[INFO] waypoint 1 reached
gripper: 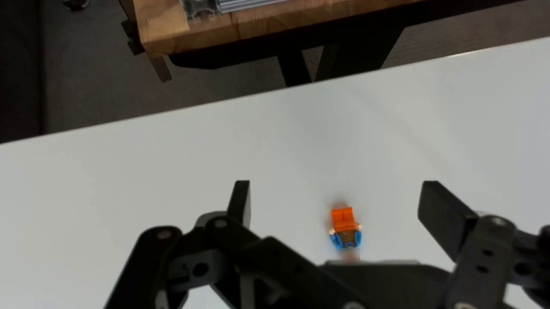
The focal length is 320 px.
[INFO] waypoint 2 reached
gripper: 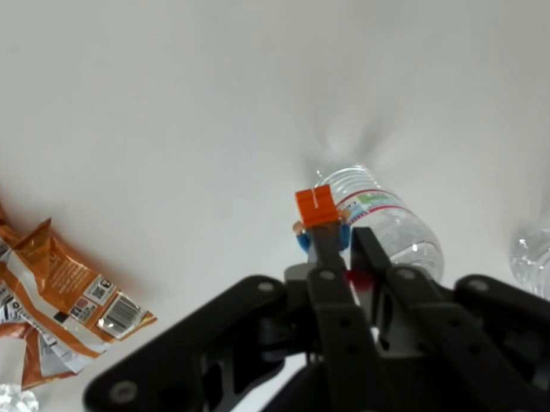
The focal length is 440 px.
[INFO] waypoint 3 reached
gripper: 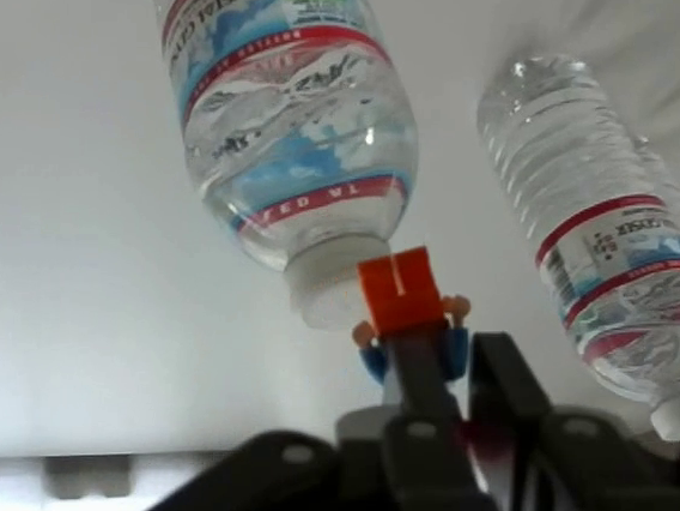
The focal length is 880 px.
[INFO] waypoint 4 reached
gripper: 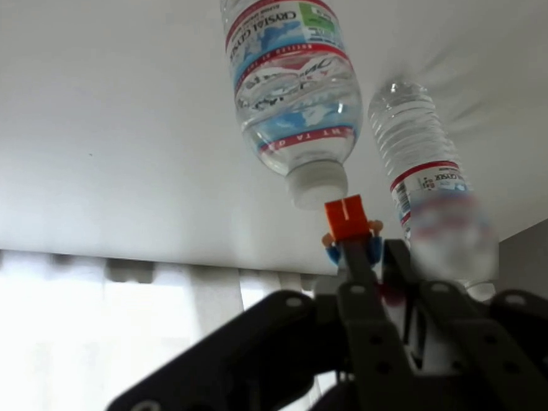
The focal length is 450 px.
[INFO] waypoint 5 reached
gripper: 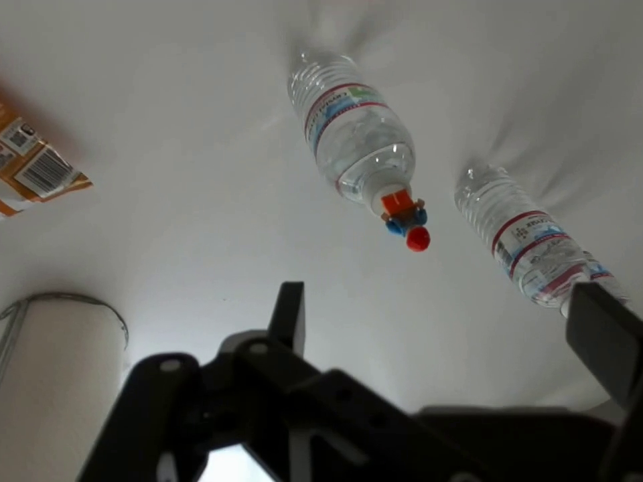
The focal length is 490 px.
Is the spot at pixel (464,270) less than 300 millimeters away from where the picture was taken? nope
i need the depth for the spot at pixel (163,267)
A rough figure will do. 523 millimeters
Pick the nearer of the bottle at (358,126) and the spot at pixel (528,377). the bottle at (358,126)
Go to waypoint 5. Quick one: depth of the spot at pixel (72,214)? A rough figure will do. 468 millimeters
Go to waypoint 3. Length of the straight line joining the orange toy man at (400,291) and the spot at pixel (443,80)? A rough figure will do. 290 millimeters
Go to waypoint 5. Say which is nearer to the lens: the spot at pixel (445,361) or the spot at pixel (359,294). the spot at pixel (359,294)
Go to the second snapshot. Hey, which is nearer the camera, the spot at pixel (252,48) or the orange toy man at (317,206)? the orange toy man at (317,206)
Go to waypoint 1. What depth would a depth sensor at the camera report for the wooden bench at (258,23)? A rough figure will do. 369 millimeters
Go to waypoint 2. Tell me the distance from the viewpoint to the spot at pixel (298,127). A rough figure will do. 385 millimeters
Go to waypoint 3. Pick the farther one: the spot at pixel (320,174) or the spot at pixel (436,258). the spot at pixel (436,258)
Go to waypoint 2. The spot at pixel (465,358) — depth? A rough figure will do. 87 millimeters
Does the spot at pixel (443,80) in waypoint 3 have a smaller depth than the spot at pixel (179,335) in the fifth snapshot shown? yep
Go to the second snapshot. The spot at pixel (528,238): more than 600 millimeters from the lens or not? nope
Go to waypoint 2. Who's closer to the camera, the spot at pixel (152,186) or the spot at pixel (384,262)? the spot at pixel (384,262)
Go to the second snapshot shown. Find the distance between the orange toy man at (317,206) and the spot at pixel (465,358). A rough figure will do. 105 millimeters
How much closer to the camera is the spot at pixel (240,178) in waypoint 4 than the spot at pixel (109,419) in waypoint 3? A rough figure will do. 119 millimeters
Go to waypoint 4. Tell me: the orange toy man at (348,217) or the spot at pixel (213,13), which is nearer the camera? the orange toy man at (348,217)
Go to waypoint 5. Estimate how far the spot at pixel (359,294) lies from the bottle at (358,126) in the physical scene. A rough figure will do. 320 millimeters
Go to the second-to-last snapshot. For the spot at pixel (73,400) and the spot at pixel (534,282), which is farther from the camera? the spot at pixel (534,282)
